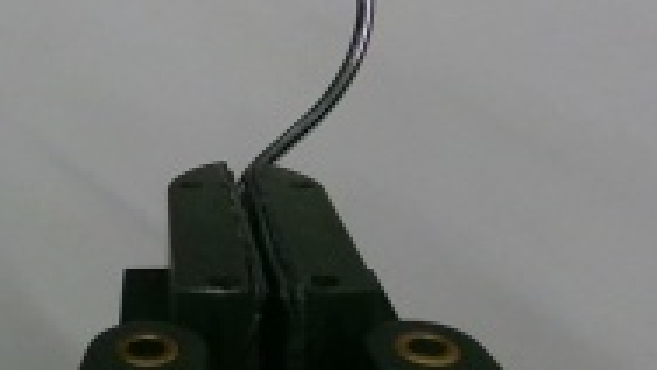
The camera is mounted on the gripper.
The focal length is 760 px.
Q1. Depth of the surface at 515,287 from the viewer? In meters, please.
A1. 0.196 m

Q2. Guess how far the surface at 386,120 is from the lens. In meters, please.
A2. 0.221 m

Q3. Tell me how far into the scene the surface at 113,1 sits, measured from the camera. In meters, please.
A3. 0.235 m

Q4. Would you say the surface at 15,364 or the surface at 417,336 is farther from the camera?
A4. the surface at 15,364

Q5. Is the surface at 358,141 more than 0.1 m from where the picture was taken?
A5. yes

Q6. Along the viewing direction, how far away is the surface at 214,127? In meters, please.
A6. 0.212 m

